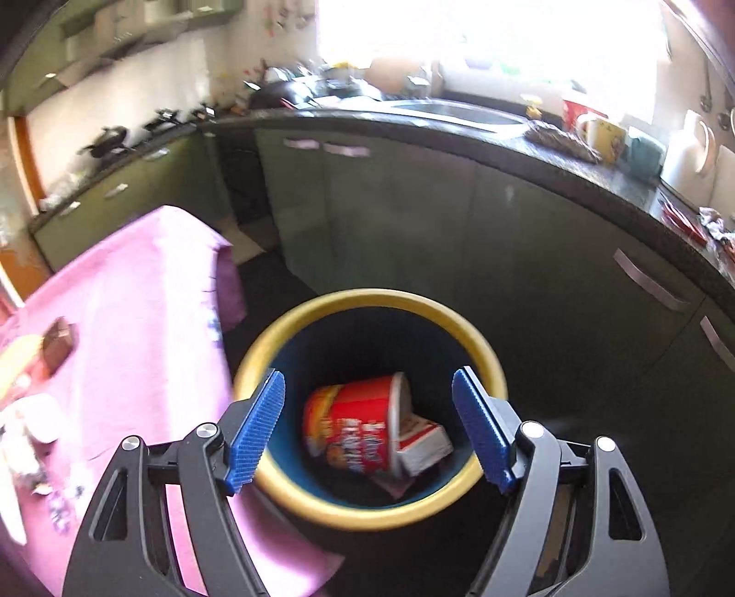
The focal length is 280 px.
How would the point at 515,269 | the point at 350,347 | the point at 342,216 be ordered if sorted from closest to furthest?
the point at 350,347, the point at 515,269, the point at 342,216

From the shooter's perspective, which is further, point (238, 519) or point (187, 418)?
point (187, 418)

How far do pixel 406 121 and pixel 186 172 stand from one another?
1592mm

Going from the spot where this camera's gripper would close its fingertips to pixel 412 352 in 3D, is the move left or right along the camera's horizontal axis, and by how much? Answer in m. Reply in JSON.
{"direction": "right", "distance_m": 0.053}

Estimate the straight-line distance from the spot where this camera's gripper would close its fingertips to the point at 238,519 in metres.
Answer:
0.159

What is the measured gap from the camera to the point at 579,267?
0.332m

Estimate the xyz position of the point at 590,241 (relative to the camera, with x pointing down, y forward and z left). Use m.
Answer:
(-0.085, 0.297, -0.316)

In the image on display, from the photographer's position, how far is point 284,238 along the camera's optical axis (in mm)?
1137

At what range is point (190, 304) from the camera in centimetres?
28.5

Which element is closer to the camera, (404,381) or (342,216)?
(404,381)

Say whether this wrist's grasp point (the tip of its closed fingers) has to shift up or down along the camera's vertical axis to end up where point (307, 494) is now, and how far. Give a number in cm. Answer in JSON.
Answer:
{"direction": "down", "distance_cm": 10.7}

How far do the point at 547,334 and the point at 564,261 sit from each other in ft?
0.496

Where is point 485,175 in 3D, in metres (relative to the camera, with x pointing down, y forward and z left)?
(-0.200, 0.383, -0.189)

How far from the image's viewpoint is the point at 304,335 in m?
0.309

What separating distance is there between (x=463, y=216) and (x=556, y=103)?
583mm

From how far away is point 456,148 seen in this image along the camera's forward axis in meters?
0.390

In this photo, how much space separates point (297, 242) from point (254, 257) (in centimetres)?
53.1

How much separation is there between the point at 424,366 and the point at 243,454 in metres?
0.264

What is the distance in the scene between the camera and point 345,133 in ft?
1.790

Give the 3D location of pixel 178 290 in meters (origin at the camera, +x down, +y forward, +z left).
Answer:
(-0.014, 0.273, 0.214)

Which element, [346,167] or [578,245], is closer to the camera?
[578,245]

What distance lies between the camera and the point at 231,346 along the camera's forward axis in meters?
1.055

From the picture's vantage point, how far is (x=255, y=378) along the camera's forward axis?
25.2 centimetres

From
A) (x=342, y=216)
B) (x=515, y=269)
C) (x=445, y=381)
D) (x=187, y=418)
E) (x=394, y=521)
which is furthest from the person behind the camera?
(x=342, y=216)

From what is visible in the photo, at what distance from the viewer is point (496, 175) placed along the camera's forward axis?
1.208 ft

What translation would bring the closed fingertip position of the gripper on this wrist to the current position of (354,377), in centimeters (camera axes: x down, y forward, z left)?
(6.2, 23.4, 1.4)

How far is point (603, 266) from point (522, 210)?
15.3cm
